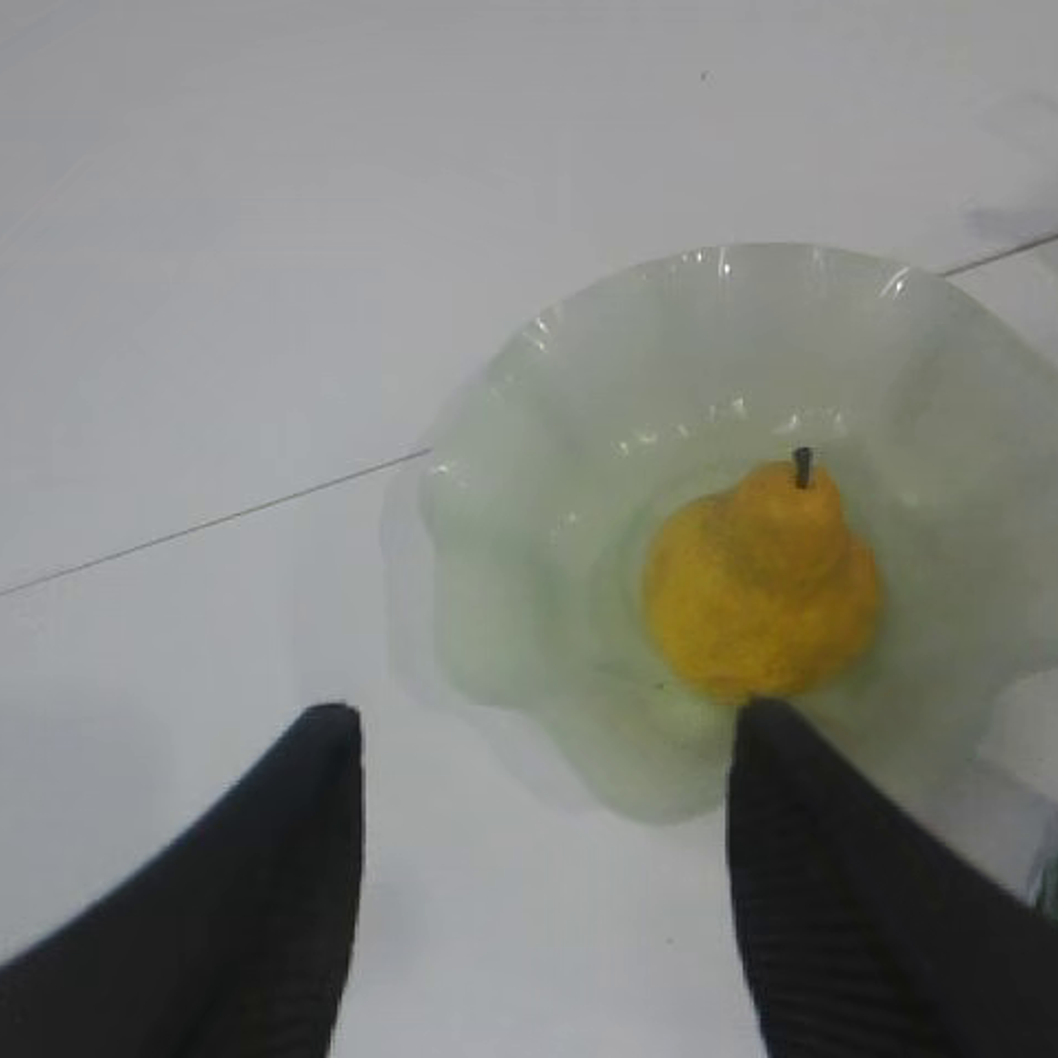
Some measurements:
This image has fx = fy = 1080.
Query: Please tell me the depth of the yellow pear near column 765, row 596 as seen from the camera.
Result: In this image, the depth of the yellow pear near column 765, row 596 is roughly 0.320 meters.
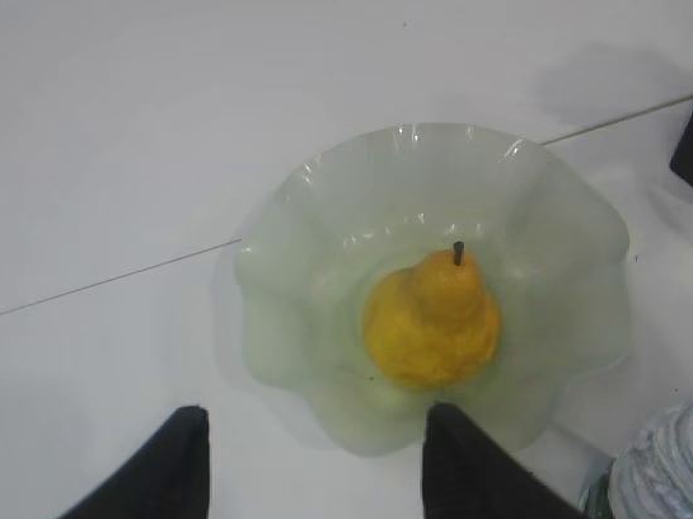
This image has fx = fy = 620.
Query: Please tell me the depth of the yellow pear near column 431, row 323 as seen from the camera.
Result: In this image, the depth of the yellow pear near column 431, row 323 is roughly 0.319 meters.
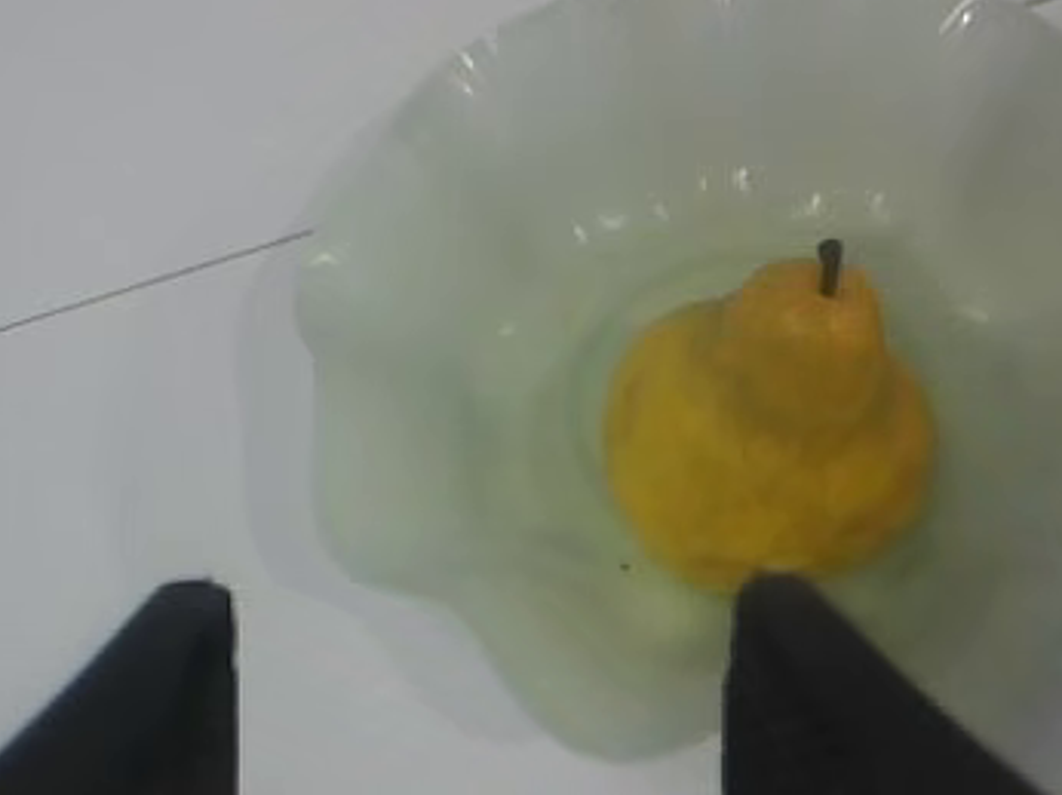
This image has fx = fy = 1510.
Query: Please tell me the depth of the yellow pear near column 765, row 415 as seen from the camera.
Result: In this image, the depth of the yellow pear near column 765, row 415 is roughly 0.321 meters.
